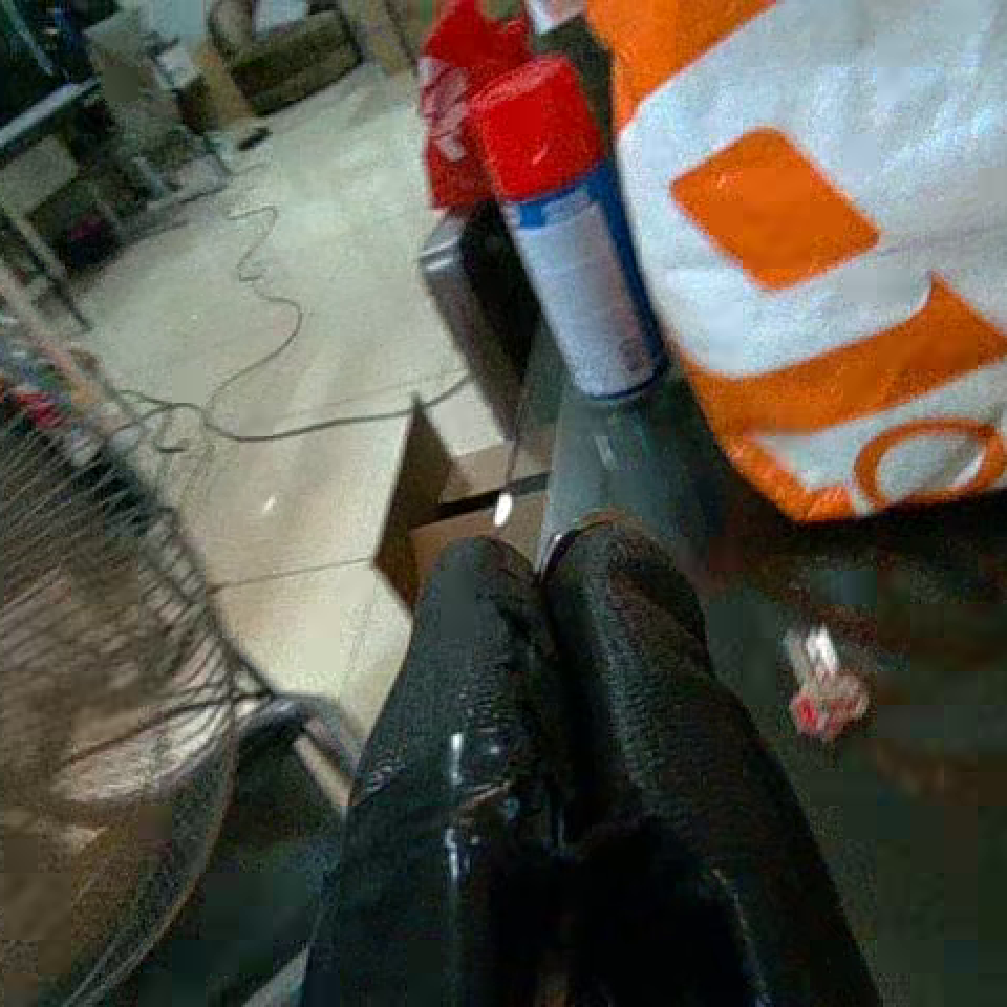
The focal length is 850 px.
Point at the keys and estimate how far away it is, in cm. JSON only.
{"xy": [821, 684], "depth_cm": 32.1}
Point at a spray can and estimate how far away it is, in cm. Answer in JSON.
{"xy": [577, 233], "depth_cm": 44.6}
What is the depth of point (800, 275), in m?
0.295
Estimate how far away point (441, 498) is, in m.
1.073
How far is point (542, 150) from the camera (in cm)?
42.5
